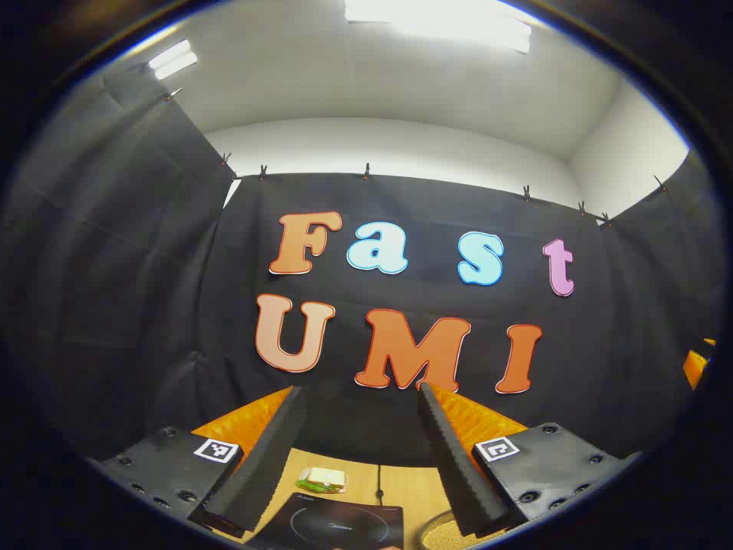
Could you figure out which of the point at (167, 335) and the point at (489, 176) is farther away?
Answer: the point at (489, 176)
Find the distance between the point at (305, 309) and the camera. (in m)
Answer: 0.727 m
What's the camera's distance to the point at (428, 121)? (in m)
Answer: 1.761 m
what depth is the point at (475, 304) at
(in m)
Answer: 0.678 m
For this image, determine the depth of the point at (474, 276). (in m)
Answer: 0.710 m
What distance is the point at (527, 326) from the camera at? (in m)
Answer: 0.630 m
